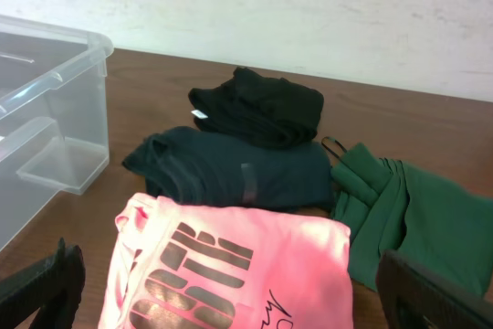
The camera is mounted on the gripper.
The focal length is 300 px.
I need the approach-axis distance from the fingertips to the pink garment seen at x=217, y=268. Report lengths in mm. That'd be 87 mm.
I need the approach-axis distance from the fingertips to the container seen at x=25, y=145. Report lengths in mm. That'd be 141 mm.
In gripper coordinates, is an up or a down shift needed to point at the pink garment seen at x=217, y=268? Move the gripper down.
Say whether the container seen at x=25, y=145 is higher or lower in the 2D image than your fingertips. In the 2D image, the container seen at x=25, y=145 appears higher than the fingertips.
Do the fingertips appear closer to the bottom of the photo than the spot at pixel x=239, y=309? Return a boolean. False.
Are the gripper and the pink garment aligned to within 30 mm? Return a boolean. False
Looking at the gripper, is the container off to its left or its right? My answer: left.
